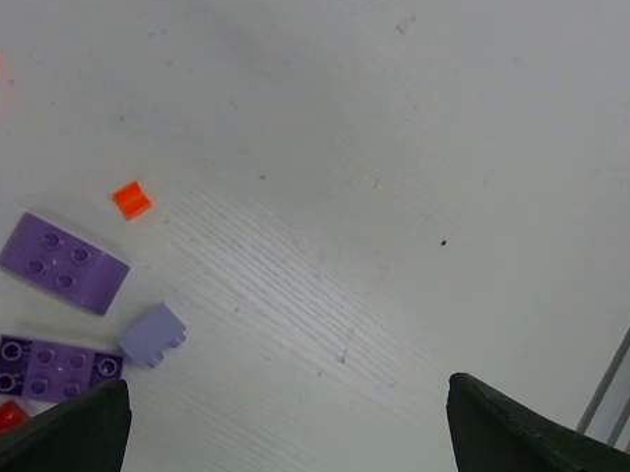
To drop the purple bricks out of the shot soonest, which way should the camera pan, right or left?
right

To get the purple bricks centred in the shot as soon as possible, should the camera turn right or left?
left

